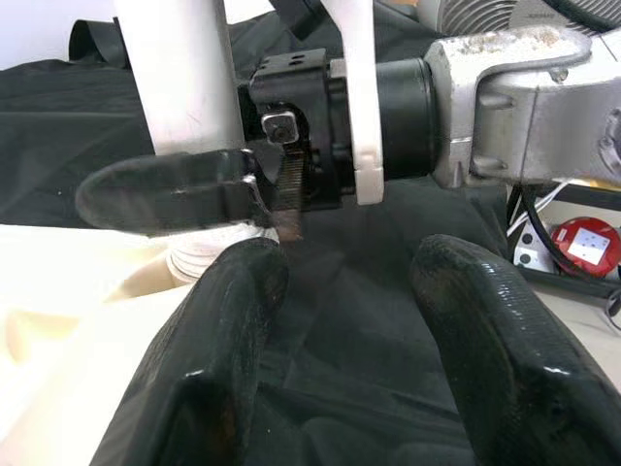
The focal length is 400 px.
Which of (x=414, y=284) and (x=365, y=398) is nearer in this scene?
(x=414, y=284)

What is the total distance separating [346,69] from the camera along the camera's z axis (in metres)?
0.127

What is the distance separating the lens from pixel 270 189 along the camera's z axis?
13.2 cm

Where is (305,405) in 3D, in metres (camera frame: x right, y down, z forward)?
(-0.004, 0.091, 0.207)

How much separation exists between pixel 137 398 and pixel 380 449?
0.168m

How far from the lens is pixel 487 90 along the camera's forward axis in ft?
0.417

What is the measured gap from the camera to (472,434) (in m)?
0.069

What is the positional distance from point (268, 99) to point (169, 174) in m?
0.044

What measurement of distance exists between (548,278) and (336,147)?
98.5cm

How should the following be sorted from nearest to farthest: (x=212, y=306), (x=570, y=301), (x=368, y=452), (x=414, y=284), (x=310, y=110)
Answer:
(x=212, y=306), (x=414, y=284), (x=310, y=110), (x=368, y=452), (x=570, y=301)

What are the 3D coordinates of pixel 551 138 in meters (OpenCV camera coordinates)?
(0.078, -0.031, 0.128)

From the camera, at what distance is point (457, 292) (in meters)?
0.075

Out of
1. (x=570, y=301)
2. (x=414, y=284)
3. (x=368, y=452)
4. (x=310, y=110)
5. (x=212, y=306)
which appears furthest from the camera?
(x=570, y=301)

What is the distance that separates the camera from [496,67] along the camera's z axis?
12.4 centimetres

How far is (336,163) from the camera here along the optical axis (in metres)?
0.144

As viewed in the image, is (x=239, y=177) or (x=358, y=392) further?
(x=358, y=392)

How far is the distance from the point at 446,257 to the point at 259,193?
0.068 meters

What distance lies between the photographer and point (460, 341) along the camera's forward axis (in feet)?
0.244

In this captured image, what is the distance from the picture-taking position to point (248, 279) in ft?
0.246

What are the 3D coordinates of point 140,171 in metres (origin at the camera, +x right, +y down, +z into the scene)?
(-0.055, -0.020, 0.125)

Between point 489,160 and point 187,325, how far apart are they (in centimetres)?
12.0

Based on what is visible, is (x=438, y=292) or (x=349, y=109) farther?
(x=349, y=109)

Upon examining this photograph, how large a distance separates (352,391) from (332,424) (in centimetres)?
2.1
